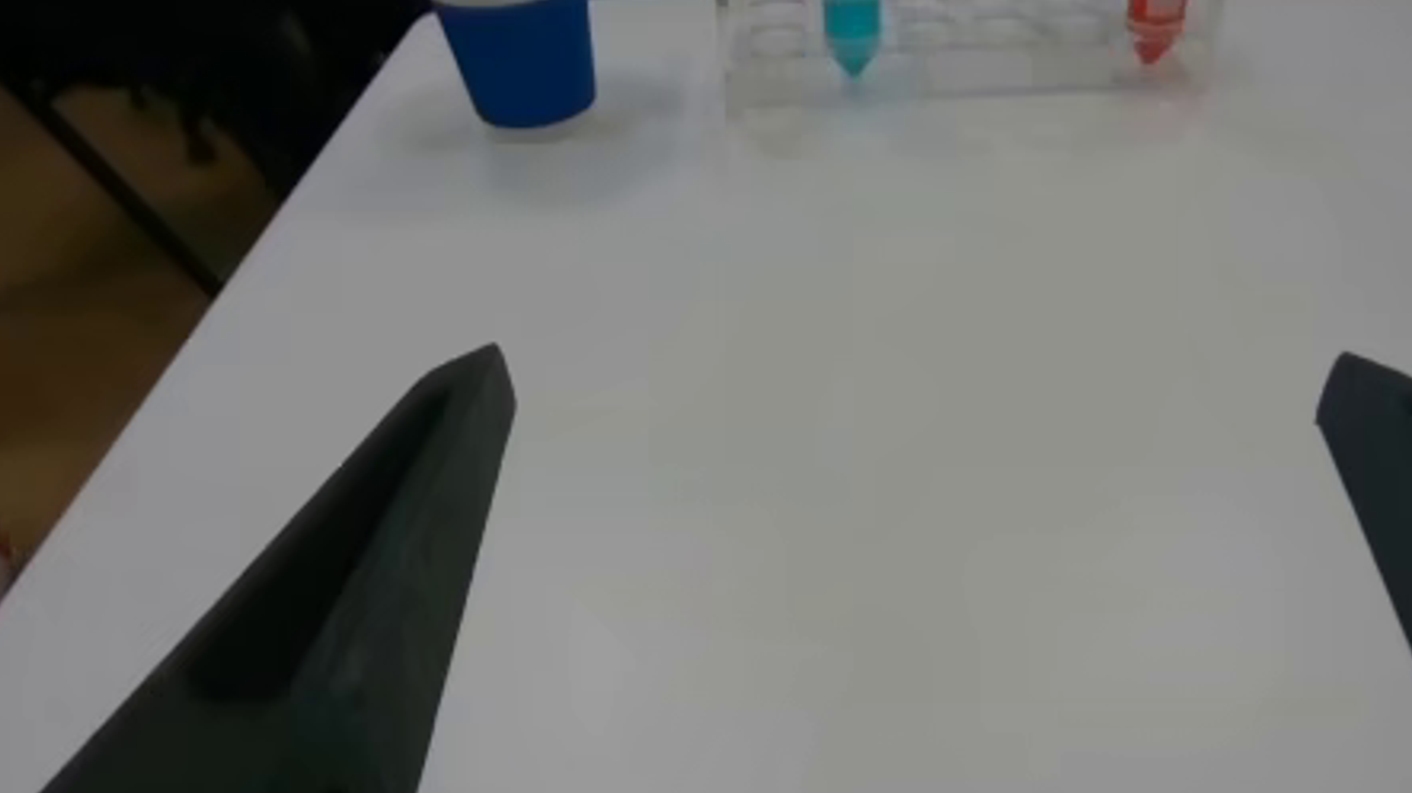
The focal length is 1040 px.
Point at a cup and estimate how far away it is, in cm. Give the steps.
Location: (503, 33)
Edges: (441, 19), (584, 8)
Apparent size = √((584 - 441)² + (19 - 8)²) = 143 px
Physical size ≈ 6.2 cm
Depth = focal length · physical size / apparent size = 1040 · 6.2 / 143 = 45.1 cm
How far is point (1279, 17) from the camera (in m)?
0.570
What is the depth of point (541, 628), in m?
0.284
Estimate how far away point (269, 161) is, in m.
1.411
